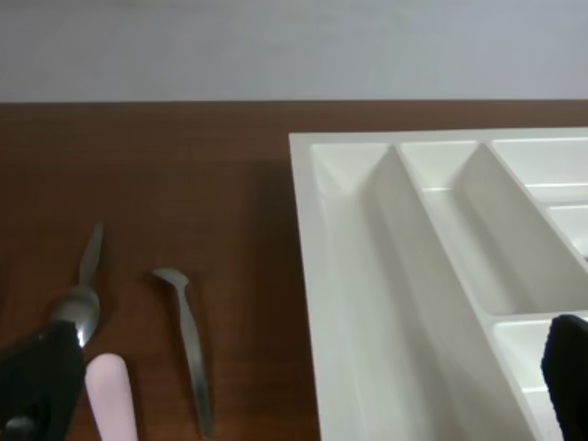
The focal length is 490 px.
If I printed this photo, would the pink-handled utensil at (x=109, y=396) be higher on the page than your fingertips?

No.

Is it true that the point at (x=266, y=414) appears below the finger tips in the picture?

Yes.

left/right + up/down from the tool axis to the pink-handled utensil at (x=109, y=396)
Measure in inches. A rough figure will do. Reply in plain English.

The sideways and vertical offset from the gripper's axis to the pink-handled utensil at (x=109, y=396) is 4 inches left and 6 inches down.

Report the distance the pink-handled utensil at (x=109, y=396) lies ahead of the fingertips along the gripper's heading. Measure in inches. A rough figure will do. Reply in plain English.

Depth-wise, along the approach, the pink-handled utensil at (x=109, y=396) lies in front of the fingers by 4 inches.

